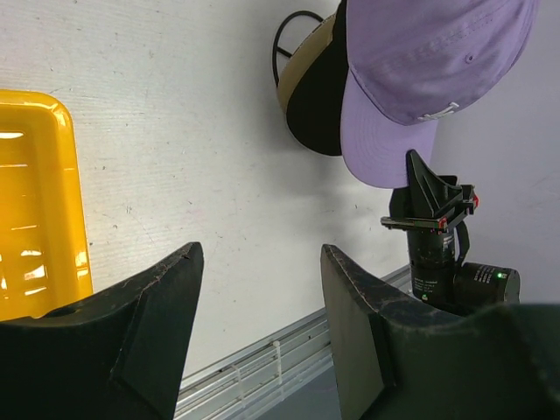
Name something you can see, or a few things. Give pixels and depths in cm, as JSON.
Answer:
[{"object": "purple cap", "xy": [437, 52], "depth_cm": 28.0}, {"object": "black cap", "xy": [319, 105], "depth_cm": 38.9}]

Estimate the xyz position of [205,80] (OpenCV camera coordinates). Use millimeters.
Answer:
(-74, -143, 371)

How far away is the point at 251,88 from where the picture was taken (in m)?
0.412

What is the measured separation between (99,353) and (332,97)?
0.358 metres

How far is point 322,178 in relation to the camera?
1.700ft

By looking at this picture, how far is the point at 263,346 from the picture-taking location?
18.69 inches

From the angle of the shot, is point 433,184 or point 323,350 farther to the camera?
point 323,350

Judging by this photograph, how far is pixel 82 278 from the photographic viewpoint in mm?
253

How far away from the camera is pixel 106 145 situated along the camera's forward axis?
1.024ft

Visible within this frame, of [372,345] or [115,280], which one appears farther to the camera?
[115,280]

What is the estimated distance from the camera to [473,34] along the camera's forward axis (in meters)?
0.270

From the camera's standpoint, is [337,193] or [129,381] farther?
[337,193]

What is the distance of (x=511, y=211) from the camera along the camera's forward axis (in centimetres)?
69.4

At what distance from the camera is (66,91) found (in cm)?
28.6

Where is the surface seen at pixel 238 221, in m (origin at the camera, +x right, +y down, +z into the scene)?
(-0.043, 0.010, 0.422)

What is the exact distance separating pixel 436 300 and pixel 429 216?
120mm

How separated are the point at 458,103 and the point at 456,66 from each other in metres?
0.042
